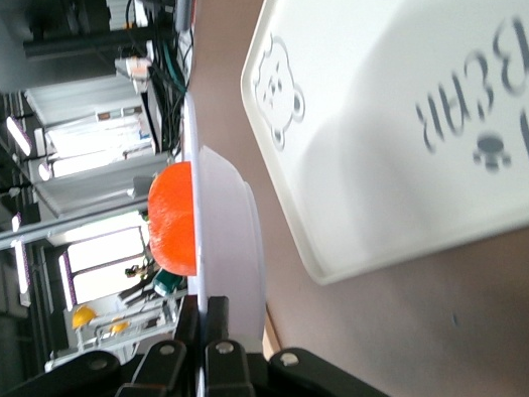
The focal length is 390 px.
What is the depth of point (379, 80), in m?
0.27
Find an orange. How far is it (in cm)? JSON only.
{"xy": [170, 202], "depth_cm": 20.2}
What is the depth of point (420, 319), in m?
0.29
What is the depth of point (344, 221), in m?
0.35
